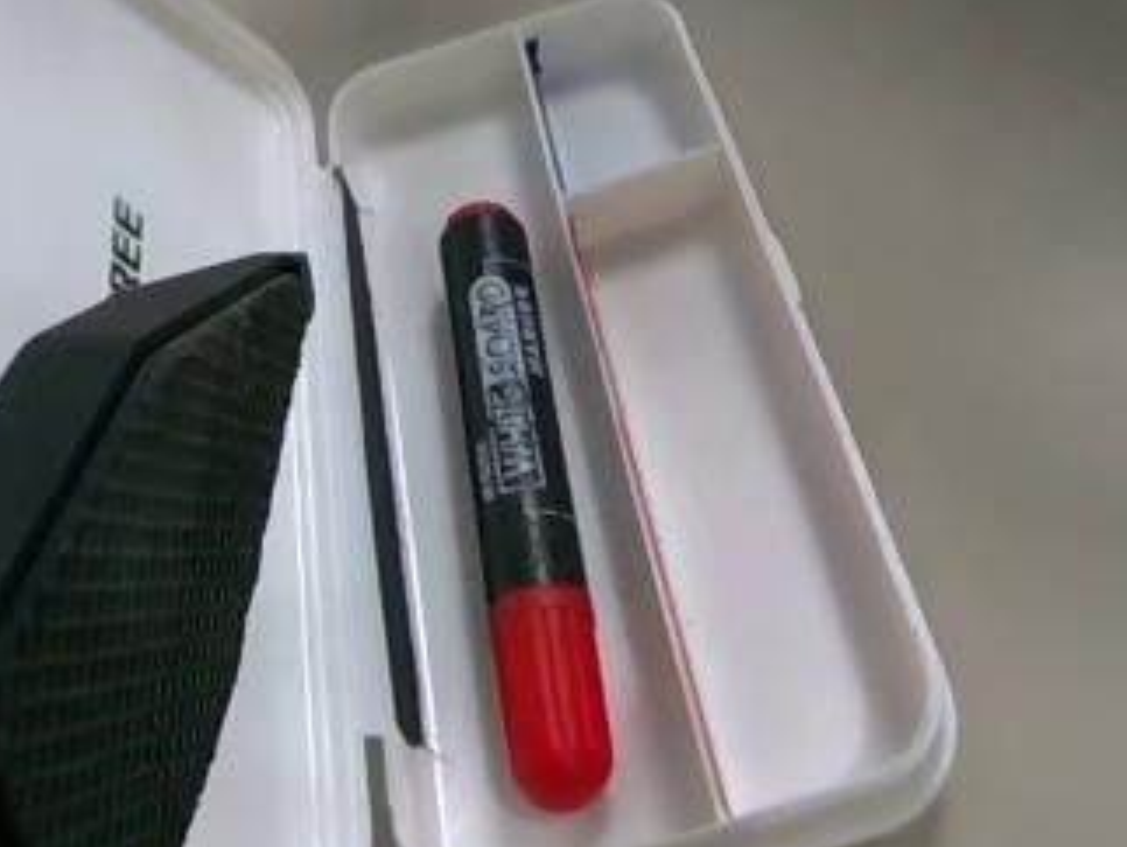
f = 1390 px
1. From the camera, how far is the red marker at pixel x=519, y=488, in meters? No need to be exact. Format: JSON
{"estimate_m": 0.23}
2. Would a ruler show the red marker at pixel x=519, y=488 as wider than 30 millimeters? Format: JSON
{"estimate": false}
